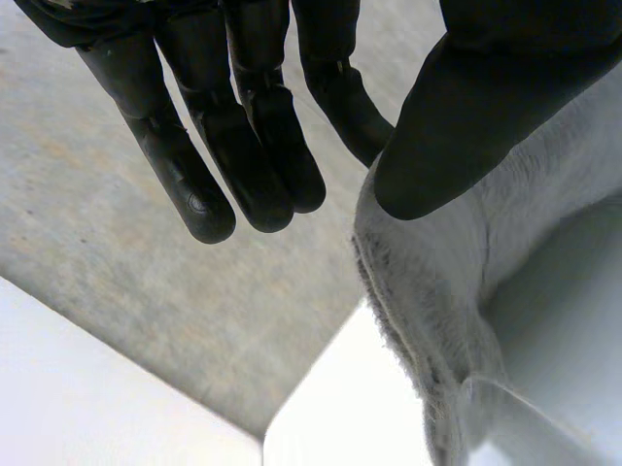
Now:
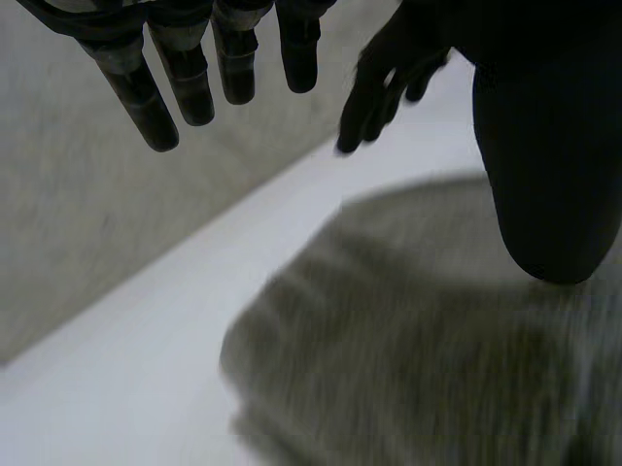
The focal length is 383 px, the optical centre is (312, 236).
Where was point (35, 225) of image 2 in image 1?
[284, 279]
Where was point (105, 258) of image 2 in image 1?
[337, 292]
